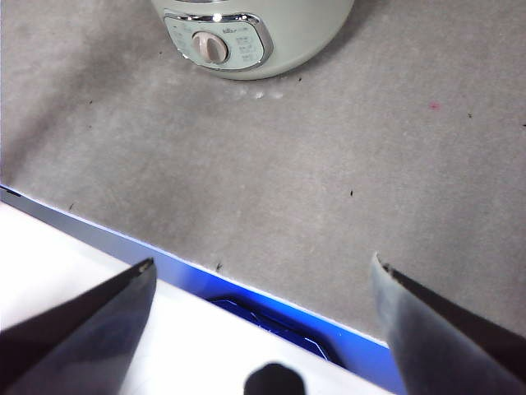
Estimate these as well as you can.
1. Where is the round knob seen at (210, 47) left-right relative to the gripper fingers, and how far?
6.1 cm left
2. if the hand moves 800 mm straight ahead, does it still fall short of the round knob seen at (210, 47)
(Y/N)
N
